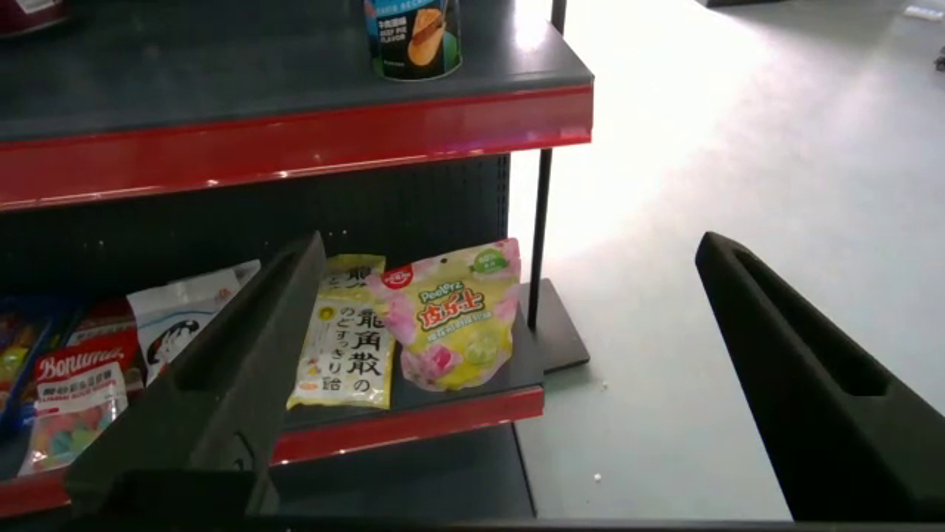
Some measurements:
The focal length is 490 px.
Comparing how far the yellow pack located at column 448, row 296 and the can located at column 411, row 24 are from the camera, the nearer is the can.
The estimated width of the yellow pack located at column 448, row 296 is 15.1cm.
